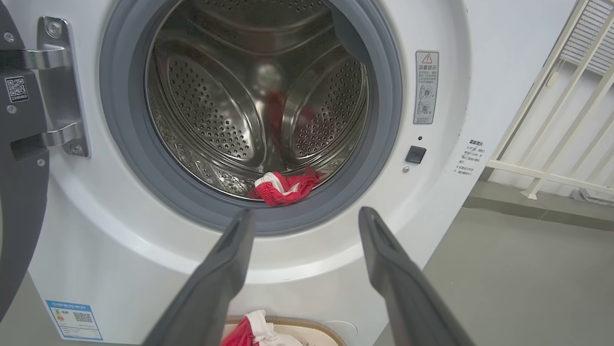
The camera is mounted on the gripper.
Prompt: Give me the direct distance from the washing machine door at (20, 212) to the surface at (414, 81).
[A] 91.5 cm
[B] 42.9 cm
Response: [B] 42.9 cm

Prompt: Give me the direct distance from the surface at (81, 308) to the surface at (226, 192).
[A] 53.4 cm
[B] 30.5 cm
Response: [B] 30.5 cm

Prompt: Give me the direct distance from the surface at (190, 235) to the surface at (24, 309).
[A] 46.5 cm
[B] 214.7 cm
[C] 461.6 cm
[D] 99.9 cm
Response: [A] 46.5 cm

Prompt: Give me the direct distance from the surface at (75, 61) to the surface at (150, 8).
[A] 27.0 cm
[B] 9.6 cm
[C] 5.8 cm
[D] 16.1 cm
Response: [B] 9.6 cm

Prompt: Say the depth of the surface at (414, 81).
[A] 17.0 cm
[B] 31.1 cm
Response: [B] 31.1 cm

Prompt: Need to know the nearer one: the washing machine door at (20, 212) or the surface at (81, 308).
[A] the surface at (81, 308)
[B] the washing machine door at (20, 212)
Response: [B] the washing machine door at (20, 212)

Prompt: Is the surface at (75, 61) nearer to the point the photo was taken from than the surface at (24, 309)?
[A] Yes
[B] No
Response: [A] Yes

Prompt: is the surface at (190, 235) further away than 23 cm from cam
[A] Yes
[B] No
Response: [A] Yes

